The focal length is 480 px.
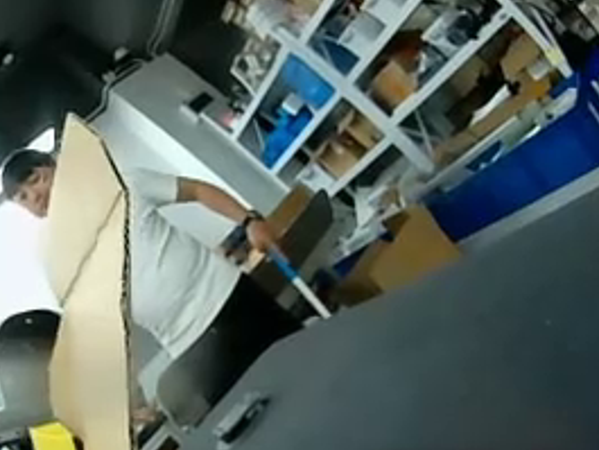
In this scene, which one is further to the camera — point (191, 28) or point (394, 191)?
point (191, 28)

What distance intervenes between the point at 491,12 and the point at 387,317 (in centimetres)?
218.0

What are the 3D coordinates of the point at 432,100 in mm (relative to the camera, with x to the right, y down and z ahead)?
(920, -817, 3010)

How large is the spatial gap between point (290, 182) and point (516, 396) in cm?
366.7

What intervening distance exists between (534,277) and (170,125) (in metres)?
3.707

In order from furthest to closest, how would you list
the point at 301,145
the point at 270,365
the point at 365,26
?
the point at 301,145
the point at 365,26
the point at 270,365

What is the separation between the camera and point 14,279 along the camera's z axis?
289.7cm

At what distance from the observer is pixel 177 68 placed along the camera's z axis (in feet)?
13.242

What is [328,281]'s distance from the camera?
2.673 metres

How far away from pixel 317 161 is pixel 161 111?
1.356 m

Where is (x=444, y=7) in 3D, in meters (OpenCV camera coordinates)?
(0.896, -1.205, 2.417)

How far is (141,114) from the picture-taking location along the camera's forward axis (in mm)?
3686

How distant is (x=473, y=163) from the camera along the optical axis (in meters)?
2.388

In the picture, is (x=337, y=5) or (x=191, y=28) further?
(x=191, y=28)

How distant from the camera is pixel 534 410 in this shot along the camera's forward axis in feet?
0.778

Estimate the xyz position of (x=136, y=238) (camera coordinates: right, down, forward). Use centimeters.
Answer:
(-49.3, 3.7, 139.0)

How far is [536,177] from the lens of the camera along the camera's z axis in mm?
2067

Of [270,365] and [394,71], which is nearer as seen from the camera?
[270,365]

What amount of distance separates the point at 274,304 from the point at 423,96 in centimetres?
163.1

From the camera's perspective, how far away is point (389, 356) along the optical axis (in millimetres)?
449

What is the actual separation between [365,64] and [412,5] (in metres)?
0.523

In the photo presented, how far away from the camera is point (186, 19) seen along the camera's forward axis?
394.4cm

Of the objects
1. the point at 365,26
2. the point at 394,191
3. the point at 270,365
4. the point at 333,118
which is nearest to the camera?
the point at 270,365
